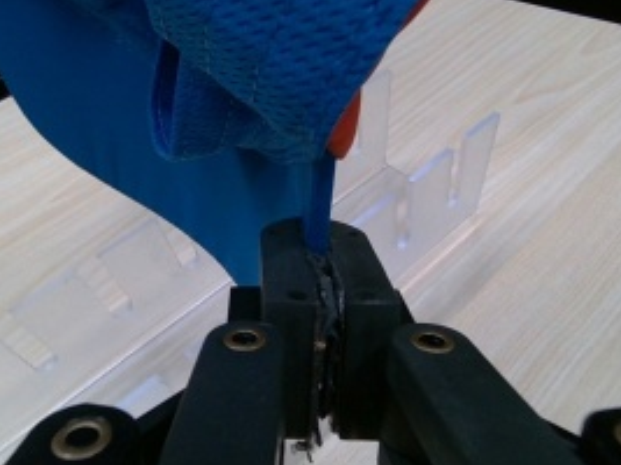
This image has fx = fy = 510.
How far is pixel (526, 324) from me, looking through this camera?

~246 mm.

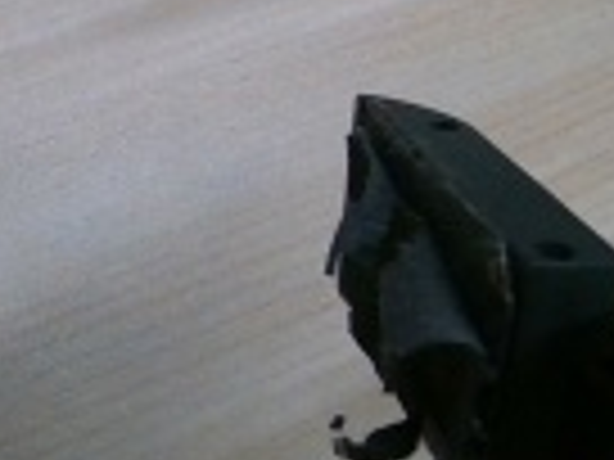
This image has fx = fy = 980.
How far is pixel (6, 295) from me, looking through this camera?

~130 mm.

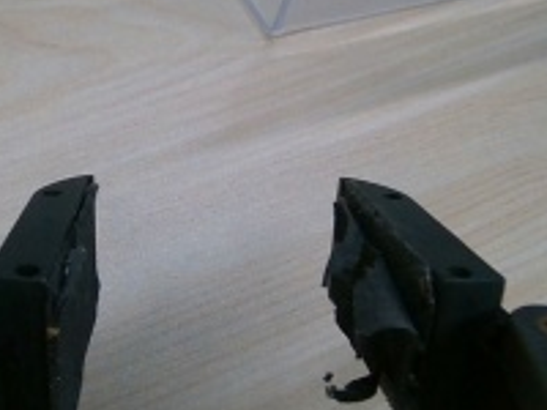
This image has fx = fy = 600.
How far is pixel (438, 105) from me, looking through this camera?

~196 mm.

